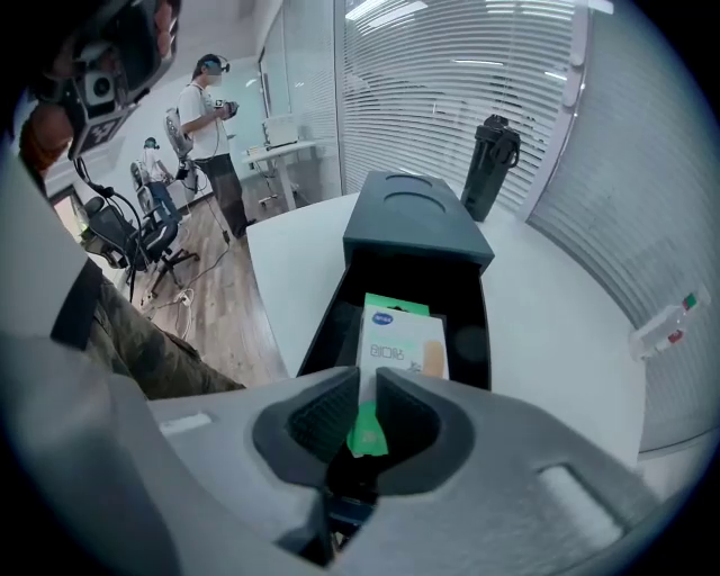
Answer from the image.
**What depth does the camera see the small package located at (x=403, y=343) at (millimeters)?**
Approximately 128 mm.

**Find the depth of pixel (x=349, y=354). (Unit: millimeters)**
Approximately 156 mm.

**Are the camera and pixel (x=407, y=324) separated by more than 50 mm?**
Yes.

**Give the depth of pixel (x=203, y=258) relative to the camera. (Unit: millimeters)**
Approximately 1478 mm.

